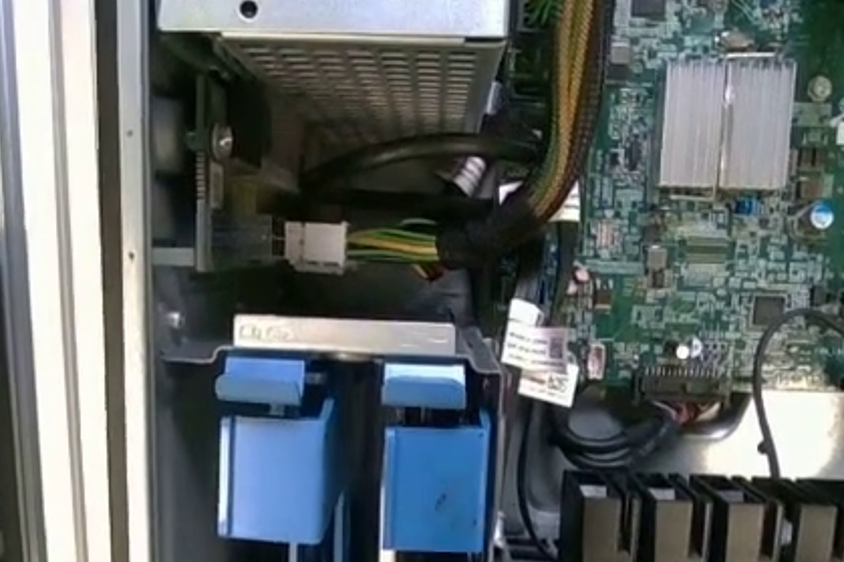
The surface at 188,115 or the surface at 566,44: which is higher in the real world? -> The surface at 188,115
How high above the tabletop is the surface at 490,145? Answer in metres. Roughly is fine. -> 0.10 m
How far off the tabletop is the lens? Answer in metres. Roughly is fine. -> 0.31 m
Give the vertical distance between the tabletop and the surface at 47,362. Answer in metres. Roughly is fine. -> 0.00 m
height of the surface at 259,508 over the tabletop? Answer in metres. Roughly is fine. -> 0.16 m
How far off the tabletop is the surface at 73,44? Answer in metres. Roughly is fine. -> 0.00 m
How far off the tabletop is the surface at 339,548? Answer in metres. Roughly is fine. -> 0.12 m
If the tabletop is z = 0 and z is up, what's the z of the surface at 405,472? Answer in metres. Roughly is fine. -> 0.16 m
